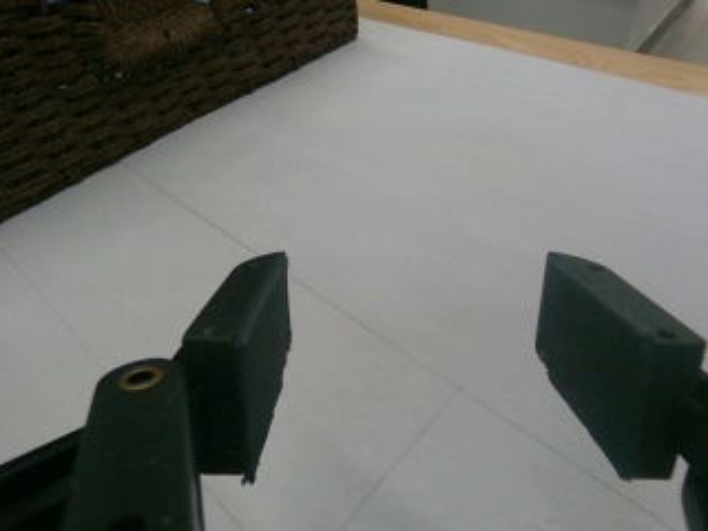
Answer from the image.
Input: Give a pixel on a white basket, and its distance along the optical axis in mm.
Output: I can't find the white basket in this picture.
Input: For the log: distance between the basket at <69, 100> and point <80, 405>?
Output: 203 millimeters
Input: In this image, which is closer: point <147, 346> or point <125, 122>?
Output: point <147, 346>
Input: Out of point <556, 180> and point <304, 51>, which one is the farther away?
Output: point <304, 51>
